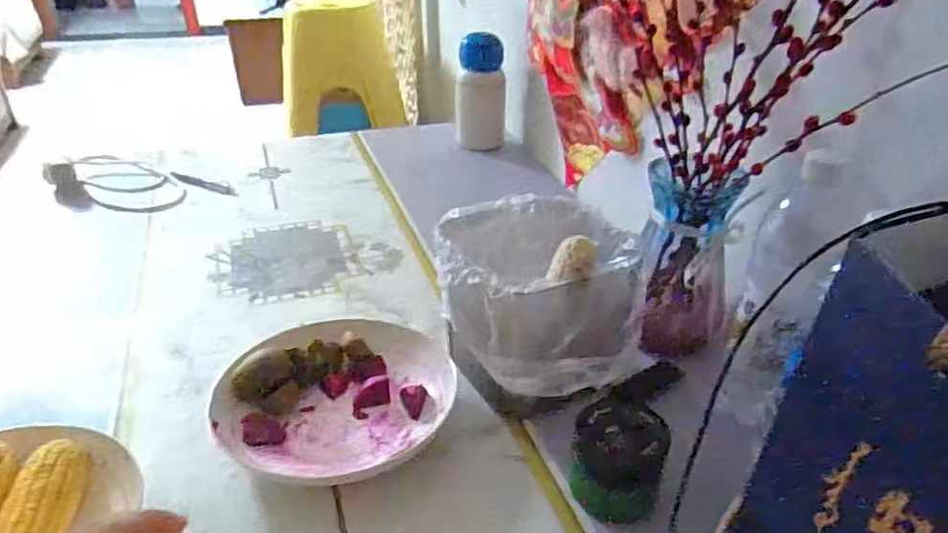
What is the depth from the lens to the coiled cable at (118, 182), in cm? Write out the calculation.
Opposite edges: (44, 179), (187, 189)
Actual size parallel to the image plane ≈ 22.0 cm
Apparent size = √((187 - 44)² + (189 - 179)²) = 143 px
Focal length ≈ 650 px
Depth = focal length · actual size / apparent size = 650 · 22.0 / 143 = 100.0 cm
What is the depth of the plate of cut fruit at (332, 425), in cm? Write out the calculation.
Opposite edges: (207, 403), (454, 401)
Actual size parallel to the image plane ≈ 22.2 cm
Apparent size = √((454 - 207)² + (403 - 401)²) = 247 px
Depth = focal length · actual size / apparent size = 650 · 22.2 / 247 = 58.4 cm
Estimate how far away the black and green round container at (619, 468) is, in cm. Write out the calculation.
Opposite edges: (619, 400), (619, 524)
Actual size parallel to the image plane ≈ 9.6 cm
Apparent size = 524 - 400 = 124 px
Depth = focal length · actual size / apparent size = 650 · 9.6 / 124 = 50.3 cm
